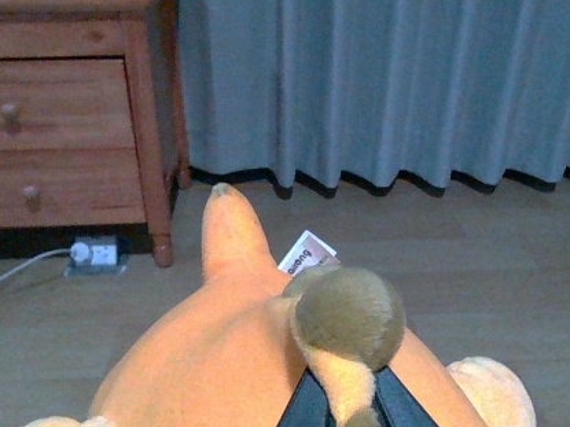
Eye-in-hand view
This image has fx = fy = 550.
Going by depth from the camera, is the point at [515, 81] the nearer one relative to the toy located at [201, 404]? No.
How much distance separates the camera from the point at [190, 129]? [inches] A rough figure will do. 53
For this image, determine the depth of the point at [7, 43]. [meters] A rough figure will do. 0.86
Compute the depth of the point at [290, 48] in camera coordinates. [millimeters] 1247
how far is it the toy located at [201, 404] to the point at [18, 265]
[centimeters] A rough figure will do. 108
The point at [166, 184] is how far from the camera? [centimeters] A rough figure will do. 104
